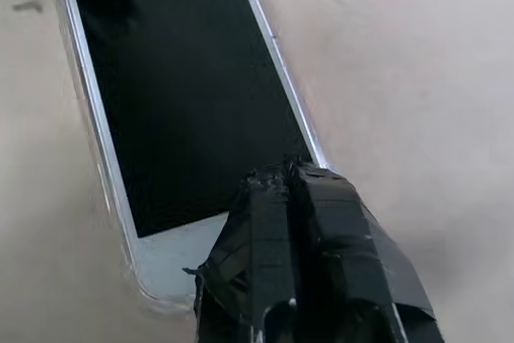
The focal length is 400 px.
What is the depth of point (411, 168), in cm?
11.4
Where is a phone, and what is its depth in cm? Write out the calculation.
Pixel: (188, 96)
Endpoints: (92, 131), (281, 58)
Apparent size = √((281 - 92)² + (131 - 58)²) = 203 px
True size ≈ 5.7 cm
Distance = focal length × true size / apparent size = 400 × 5.7 / 203 = 11.2 cm
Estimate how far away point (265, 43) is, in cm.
12.0
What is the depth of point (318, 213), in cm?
6.7
